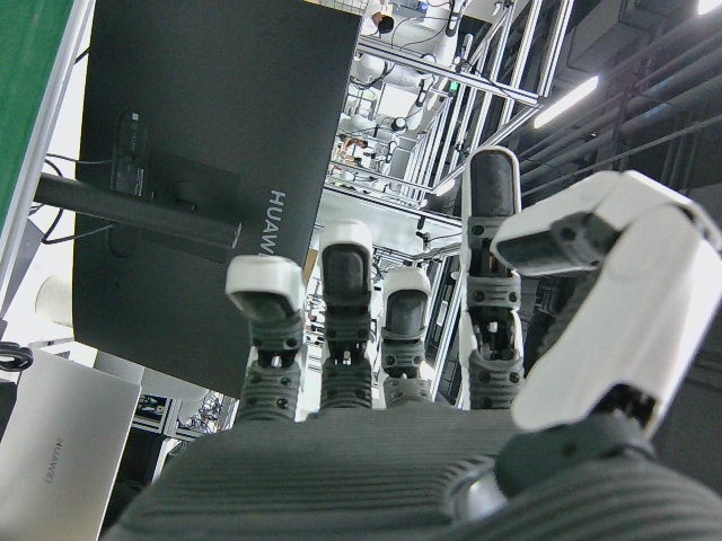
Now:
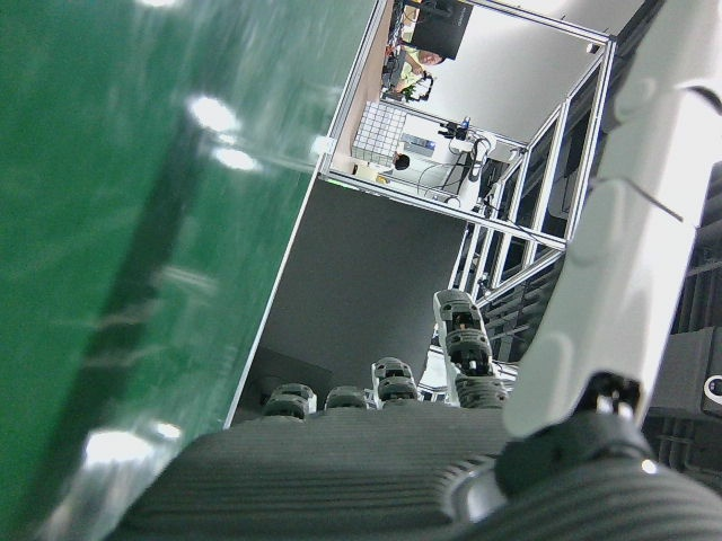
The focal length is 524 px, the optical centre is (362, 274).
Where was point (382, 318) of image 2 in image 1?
[281, 122]
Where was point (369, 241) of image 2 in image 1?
[263, 44]
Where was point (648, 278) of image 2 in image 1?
moved
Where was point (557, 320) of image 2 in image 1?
moved
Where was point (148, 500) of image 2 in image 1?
on the gripper
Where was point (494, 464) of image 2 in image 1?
on the gripper
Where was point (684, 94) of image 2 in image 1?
out of view
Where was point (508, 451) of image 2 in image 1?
on the gripper
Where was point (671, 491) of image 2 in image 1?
on the gripper
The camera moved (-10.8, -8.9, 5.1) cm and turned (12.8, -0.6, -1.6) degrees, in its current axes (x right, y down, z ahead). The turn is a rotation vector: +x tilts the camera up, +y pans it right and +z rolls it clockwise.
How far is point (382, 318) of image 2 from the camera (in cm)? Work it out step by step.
Match in image 1: (281, 122)
Lens distortion: small
Without the rotation = (281, 122) rotated by (-12.8, 0.6, 1.6) degrees = (292, 241)
Disparity in x = 292 − 382 = -90 px
Pixels from centre = 292 − 362 = -70 px
Depth = (focal length × move right − pixels from centre × move ahead) / disparity = (524 × (-10.8) − (-70) × 5.1) / (-90) = (-5659.2 − (-357)) / (-90) = -5302.2 / (-90) = 58.9 cm
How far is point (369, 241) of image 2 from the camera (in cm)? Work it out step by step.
Match in image 1: (263, 44)
Lens distortion: small
Without the rotation = (263, 44) rotated by (-12.8, 0.6, 1.6) degrees = (280, 171)
Disparity in x = 280 − 369 = -89 px
Pixels from centre = 280 − 362 = -82 px
Depth = (focal length × move right − pixels from centre × move ahead) / disparity = (524 × (-10.8) − (-82) × 5.1) / (-89) = (-5659.2 − (-418.2)) / (-89) = -5241 / (-89) = 58.9 cm
